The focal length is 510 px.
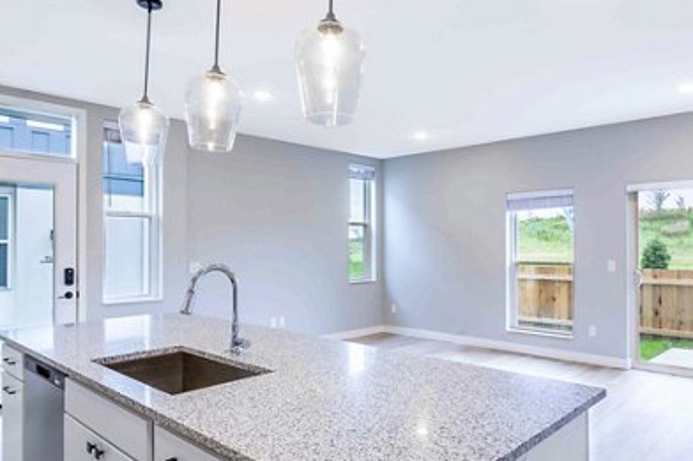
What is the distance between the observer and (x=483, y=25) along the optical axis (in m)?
2.95

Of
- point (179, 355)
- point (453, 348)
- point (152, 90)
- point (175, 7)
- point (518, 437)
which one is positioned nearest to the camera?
point (518, 437)

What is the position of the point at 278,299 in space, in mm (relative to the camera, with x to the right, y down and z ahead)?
(-808, 845, 6275)

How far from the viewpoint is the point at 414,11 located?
280 centimetres

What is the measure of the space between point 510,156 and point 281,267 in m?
3.10

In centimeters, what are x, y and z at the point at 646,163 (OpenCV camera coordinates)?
(305, -68, 501)

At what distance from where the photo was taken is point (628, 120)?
5105 mm

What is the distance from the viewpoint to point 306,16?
9.63ft

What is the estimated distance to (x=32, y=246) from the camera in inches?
176

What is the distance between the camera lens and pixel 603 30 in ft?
9.70

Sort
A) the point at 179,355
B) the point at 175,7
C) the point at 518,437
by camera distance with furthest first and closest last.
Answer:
1. the point at 175,7
2. the point at 179,355
3. the point at 518,437

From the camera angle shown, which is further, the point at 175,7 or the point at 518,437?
the point at 175,7

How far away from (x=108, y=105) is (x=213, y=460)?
438cm

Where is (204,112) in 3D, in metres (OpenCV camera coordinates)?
(-0.63, -0.53, 2.36)

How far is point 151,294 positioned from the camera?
519cm

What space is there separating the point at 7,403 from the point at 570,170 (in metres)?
5.34

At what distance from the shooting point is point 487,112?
4876 millimetres

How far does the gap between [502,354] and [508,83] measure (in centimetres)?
330

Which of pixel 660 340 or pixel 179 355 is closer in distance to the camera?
pixel 179 355

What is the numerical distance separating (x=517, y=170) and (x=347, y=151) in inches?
88.4

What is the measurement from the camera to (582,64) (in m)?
3.52

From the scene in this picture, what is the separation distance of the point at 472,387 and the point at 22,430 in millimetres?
2217

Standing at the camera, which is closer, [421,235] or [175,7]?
[175,7]
